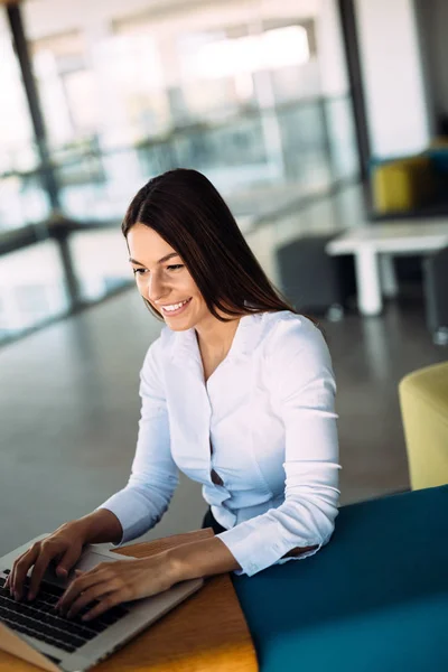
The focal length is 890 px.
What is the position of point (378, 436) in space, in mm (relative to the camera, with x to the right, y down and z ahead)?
(649, 422, 3734)

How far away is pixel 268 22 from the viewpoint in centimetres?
1123

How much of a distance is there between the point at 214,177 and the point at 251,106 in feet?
4.16

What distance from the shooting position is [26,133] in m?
11.6

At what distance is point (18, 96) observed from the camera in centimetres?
1152

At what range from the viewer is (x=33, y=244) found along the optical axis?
10258 mm

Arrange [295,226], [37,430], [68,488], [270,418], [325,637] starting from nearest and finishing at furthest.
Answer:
[325,637] → [270,418] → [68,488] → [37,430] → [295,226]

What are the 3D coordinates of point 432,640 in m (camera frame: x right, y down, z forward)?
(0.30, 0.43, 1.25)

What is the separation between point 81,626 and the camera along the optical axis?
1229mm

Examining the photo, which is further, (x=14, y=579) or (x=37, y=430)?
(x=37, y=430)

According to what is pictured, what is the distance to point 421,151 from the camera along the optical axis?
777 cm

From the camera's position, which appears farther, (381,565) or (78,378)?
(78,378)

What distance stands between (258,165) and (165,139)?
3.95ft

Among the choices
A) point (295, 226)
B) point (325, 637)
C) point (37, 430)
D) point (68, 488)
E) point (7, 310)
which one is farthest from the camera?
point (295, 226)

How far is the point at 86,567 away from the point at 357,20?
35.1 ft

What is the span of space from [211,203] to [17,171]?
9.00 metres

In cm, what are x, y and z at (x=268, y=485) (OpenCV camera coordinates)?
(9, 29, 172)

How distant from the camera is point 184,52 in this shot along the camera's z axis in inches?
455

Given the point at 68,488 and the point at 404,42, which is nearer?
the point at 68,488

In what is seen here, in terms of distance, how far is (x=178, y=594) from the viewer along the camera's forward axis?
1290 mm

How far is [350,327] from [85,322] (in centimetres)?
224

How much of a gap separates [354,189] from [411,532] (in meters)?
9.98

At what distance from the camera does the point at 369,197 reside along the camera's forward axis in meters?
10.2
